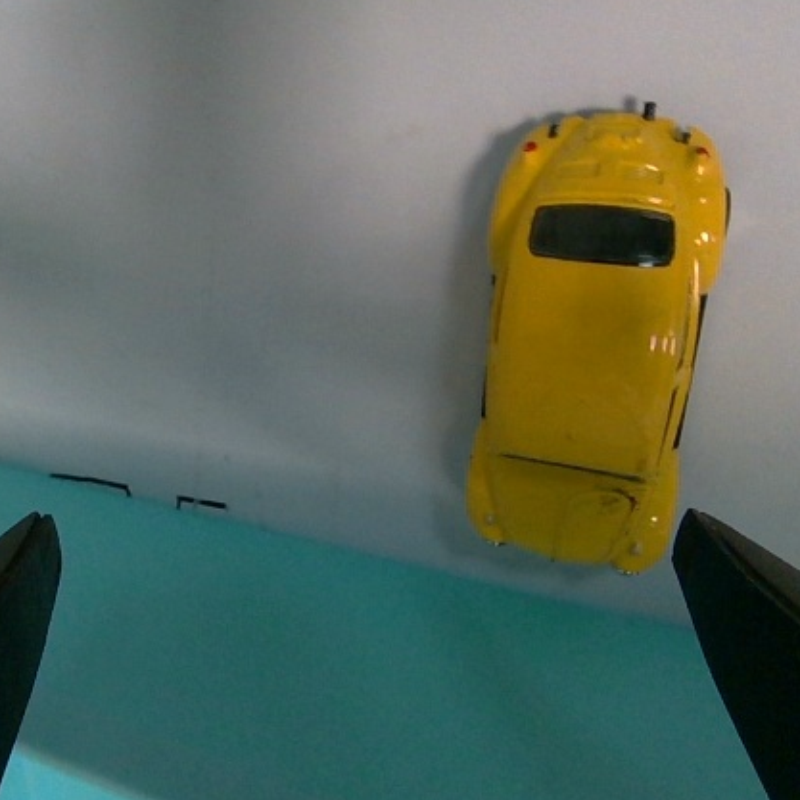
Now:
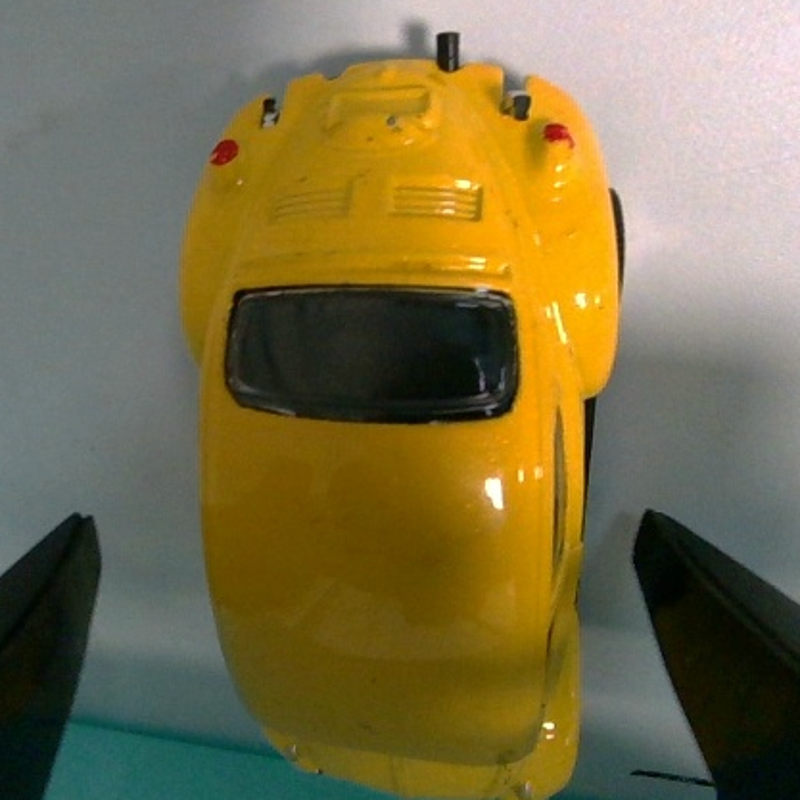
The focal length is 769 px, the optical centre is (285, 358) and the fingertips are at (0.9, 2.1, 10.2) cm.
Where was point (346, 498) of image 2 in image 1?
[585, 298]
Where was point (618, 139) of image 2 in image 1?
[732, 165]
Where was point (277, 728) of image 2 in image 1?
[498, 466]
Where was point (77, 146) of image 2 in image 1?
[427, 145]
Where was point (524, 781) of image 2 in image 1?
[637, 542]
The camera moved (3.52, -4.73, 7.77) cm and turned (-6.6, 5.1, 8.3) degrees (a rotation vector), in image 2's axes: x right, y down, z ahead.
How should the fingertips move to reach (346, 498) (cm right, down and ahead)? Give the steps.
In image 1: (585, 298)
Lens distortion: small
With the camera's turn undone = (585, 298) rotated by (6.6, -5.1, -8.3) degrees = (496, 173)
Shift in y = 173 - 498 = -325 px
Pixels from centre = 173 - 358 = -185 px
Depth = (focal length × move down - pixels from centre × move ahead) / shift = (769 × (-4.73) - (-185) × 7.77) / (-325) = (-3637.37 - (-1437.45)) / (-325) = -2199.92 / (-325) = 6.8 cm
Right of the camera = (x - centre x) × depth / focal length = (346 - 285) × 6.8 / 769 = 0.5 cm
Down from the camera = (y - centre y) × depth / focal length = (498 - 358) × 6.8 / 769 = 1.2 cm
From the fingertips = (right, down, depth) - fingertips = (0.5, 1.2, 6.8) - (0.9, 2.1, 10.2) = (-0.4, -0.9, -3.4) cm
Between the fingers? no
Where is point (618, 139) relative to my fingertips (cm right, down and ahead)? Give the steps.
In image 1: (732, 165)
Lens distortion: small
With the camera's turn undone = (732, 165) rotated by (6.6, -5.1, -8.3) degrees = (623, 21)
Shift in y = 21 - 139 = -118 px
Pixels from centre = 21 - 358 = -337 px
Depth = (focal length × move down - pixels from centre × move ahead) / shift = (769 × (-4.73) - (-337) × 7.77) / (-118) = (-3637.37 - (-2618.49)) / (-118) = -1018.88 / (-118) = 8.6 cm
Right of the camera = (x - centre x) × depth / focal length = (618 - 285) × 8.6 / 769 = 3.7 cm
Down from the camera = (y - centre y) × depth / focal length = (139 - 358) × 8.6 / 769 = -2.4 cm
From the fingertips = (right, down, depth) - fingertips = (3.7, -2.4, 8.6) - (0.9, 2.1, 10.2) = (2.8, -4.5, -1.6) cm
Between the fingers? no
